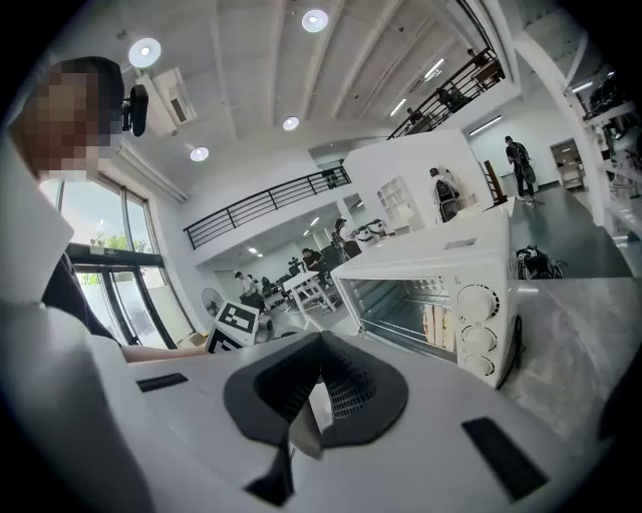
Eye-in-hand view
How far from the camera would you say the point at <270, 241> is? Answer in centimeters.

about 579.2 centimeters

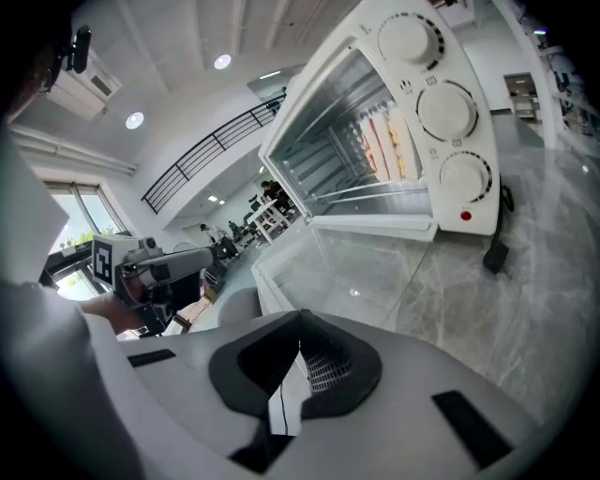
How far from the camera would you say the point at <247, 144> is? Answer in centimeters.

about 386.9 centimeters

